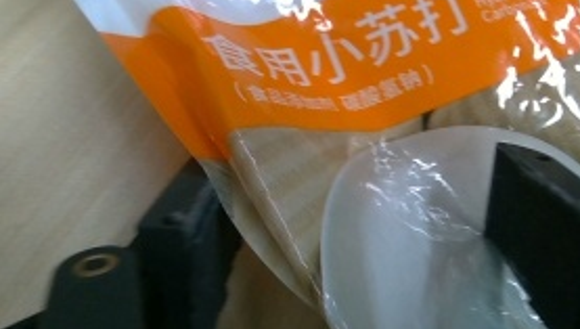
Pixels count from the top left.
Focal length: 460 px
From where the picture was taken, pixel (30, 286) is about 10 cm away.
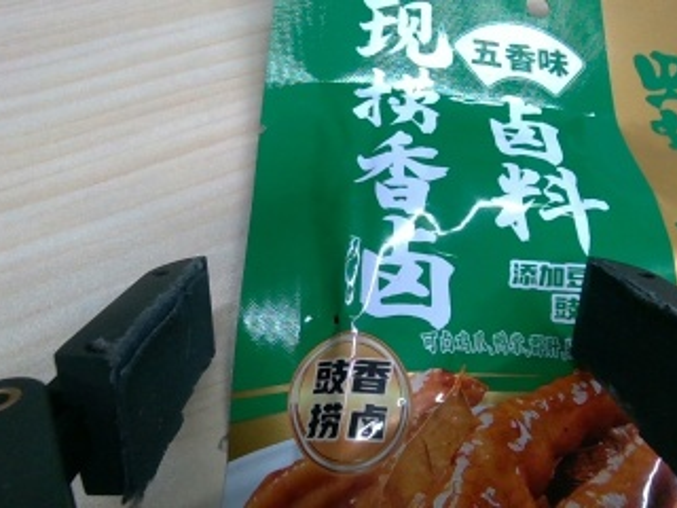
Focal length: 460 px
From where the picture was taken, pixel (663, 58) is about 14 cm away.
